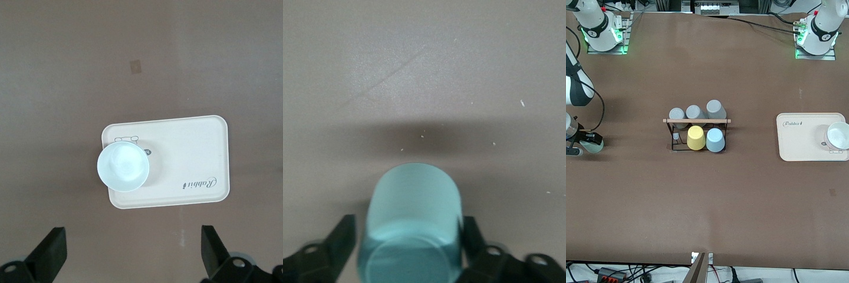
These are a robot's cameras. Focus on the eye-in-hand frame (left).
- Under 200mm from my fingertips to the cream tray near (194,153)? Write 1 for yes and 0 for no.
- 0
